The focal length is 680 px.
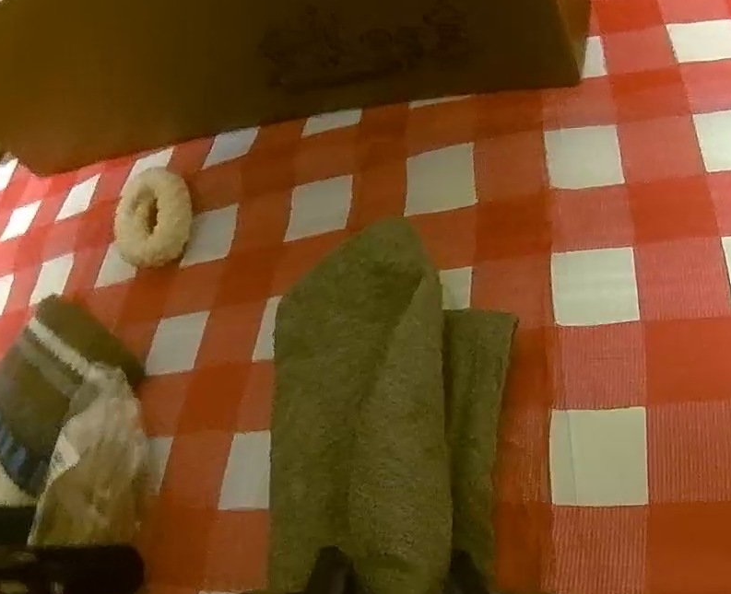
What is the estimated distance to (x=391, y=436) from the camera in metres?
0.144

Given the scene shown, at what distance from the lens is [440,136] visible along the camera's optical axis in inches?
10.26

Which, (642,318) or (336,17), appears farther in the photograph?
(336,17)

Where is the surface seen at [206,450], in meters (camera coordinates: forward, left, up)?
(0.227, 0.055, -0.051)

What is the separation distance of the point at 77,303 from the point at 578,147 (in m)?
0.236

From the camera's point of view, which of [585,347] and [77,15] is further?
[77,15]

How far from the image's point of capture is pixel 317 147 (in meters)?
0.289

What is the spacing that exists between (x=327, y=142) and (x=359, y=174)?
0.029m

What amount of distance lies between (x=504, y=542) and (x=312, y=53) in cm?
20.0

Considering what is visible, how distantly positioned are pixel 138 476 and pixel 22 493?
0.058m

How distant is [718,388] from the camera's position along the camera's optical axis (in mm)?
162

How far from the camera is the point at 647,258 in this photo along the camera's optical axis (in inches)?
7.66

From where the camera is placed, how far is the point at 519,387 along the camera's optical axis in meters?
0.189

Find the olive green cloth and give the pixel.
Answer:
(366, 391)

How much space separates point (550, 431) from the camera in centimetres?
17.7

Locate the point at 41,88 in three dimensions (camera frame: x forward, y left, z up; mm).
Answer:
(323, 169, 114)

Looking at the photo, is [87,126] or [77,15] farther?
[87,126]

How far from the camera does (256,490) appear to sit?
208 mm
